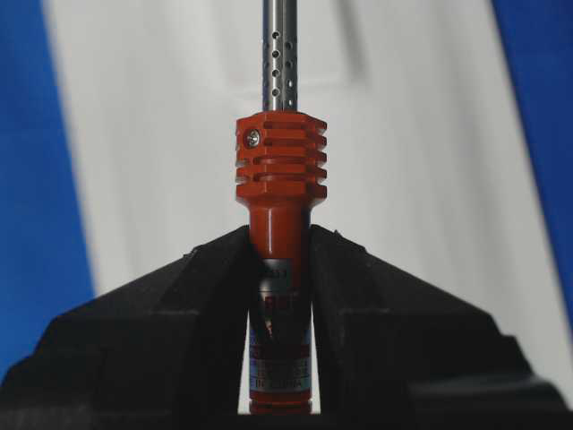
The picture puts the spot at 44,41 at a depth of 294 mm.
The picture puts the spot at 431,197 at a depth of 291 mm.
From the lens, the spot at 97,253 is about 284 mm away.
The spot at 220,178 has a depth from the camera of 288 mm.
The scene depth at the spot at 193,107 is 292 mm.
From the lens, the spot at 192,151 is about 289 mm away.
